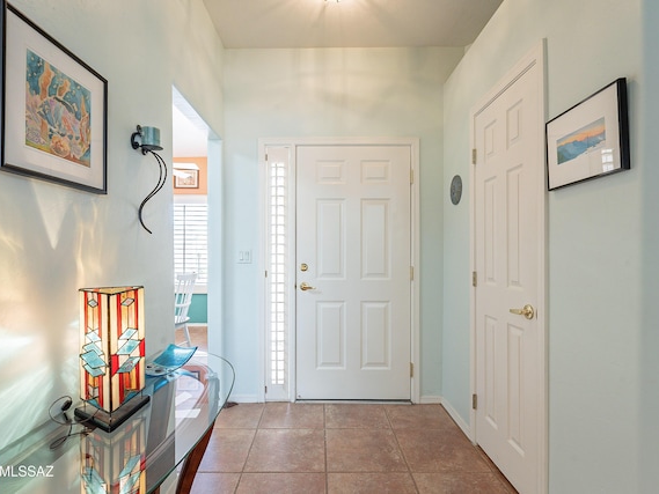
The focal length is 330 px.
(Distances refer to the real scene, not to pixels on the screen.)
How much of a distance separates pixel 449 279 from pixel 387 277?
1.59ft

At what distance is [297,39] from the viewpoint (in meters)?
2.60

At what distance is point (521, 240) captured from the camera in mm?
1688

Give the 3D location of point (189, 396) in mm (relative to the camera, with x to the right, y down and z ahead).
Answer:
(-479, 510, 1118)

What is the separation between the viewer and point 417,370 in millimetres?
2722

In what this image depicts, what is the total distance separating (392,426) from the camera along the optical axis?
2367 mm

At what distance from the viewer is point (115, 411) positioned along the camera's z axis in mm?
922

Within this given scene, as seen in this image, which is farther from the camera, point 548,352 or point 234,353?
point 234,353

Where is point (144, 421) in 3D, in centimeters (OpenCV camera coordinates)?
(-53, 50, 93)

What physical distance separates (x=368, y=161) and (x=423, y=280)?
1.08m

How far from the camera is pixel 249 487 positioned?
1750mm

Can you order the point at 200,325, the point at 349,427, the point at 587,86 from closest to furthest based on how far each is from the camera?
the point at 587,86
the point at 349,427
the point at 200,325

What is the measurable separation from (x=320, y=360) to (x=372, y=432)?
0.67 metres

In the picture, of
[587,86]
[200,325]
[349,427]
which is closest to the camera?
[587,86]

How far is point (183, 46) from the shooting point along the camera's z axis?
1.92 metres

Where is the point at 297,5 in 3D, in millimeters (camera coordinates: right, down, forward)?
(-220, -1626, 2215)

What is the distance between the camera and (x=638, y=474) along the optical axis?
1043 millimetres

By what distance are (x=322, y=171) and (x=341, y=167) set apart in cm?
16

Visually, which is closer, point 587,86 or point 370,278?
point 587,86

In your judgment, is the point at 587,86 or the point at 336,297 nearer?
the point at 587,86

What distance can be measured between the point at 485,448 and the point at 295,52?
10.4 feet

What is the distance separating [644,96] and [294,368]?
2556mm

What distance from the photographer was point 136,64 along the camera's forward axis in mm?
1408
